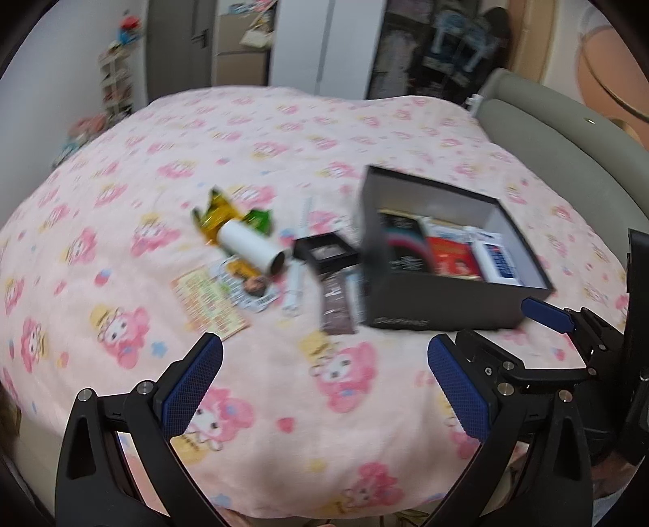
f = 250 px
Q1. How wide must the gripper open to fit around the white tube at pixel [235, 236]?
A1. 4.0cm

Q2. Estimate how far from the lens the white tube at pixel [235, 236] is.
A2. 32.8cm

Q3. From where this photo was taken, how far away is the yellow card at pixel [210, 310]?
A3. 27.6cm

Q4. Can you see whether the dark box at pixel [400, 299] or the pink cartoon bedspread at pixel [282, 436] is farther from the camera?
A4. the dark box

